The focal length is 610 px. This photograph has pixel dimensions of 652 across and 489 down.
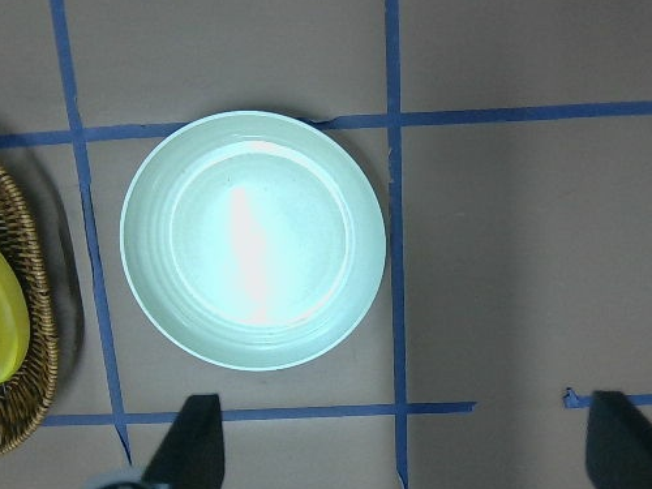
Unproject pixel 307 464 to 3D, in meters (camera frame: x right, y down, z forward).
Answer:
(-0.016, 0.191, 0.526)

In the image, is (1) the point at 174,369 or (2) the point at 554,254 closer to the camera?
(2) the point at 554,254

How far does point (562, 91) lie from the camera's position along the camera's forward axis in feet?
1.448

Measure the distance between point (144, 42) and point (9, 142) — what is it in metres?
0.130

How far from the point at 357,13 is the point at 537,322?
275 mm

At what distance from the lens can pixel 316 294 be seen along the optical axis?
1.576 feet

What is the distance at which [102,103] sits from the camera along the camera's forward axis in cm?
46.4

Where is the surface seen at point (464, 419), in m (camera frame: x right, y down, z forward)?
(0.118, 0.148, 0.508)

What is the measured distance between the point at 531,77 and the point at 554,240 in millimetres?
125

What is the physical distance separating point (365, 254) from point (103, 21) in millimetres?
253

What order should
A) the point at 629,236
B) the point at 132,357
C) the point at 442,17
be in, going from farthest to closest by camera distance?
1. the point at 132,357
2. the point at 629,236
3. the point at 442,17

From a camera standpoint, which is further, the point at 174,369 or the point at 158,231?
the point at 174,369

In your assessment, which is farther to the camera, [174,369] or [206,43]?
[174,369]

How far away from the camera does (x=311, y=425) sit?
0.517 meters

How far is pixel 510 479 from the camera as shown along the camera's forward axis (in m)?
0.519

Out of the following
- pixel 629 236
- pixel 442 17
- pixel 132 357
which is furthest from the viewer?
pixel 132 357

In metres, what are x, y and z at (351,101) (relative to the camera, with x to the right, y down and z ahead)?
(0.019, -0.106, 0.453)

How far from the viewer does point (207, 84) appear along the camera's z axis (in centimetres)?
45.6

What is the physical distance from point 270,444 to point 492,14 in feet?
1.261

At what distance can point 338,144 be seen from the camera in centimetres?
46.0

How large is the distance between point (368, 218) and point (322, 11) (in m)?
0.151

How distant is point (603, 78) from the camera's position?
43.7 cm

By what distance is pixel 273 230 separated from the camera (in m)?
0.472
